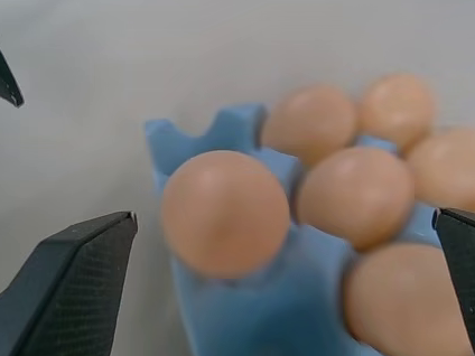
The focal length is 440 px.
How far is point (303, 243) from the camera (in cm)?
15.4
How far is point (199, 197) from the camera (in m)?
0.15
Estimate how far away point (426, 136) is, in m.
0.20
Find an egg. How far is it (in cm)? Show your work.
Pixel: (224, 205)
Edge pixels: (178, 168), (269, 259)
Size in the image = √((269 - 178)² + (259 - 168)²) = 129 px
Actual size ≈ 4.7 cm
Depth = focal length · actual size / size in the image = 440 · 4.7 / 129 = 16.0 cm
